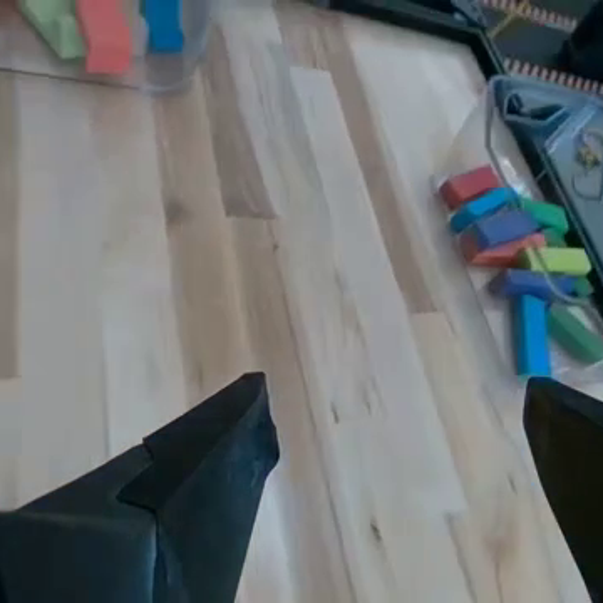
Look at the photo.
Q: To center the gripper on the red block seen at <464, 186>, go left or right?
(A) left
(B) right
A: (B)
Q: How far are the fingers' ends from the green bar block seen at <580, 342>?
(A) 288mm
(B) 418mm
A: (B)
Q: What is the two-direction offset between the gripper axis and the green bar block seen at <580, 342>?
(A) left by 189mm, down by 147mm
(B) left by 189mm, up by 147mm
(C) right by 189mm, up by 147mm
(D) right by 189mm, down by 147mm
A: (D)
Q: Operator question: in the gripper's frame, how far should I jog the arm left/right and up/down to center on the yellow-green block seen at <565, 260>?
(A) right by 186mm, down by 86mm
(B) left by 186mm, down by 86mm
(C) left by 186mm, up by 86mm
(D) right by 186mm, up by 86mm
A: (A)
